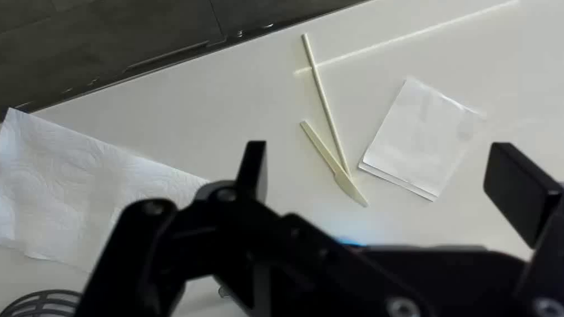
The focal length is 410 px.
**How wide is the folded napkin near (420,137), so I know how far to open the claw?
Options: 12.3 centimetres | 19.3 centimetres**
12.3 centimetres

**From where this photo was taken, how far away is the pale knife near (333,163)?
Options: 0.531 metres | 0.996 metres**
0.531 metres

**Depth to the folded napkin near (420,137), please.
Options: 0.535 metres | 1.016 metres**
0.535 metres

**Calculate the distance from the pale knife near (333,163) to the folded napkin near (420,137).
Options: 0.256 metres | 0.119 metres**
0.119 metres

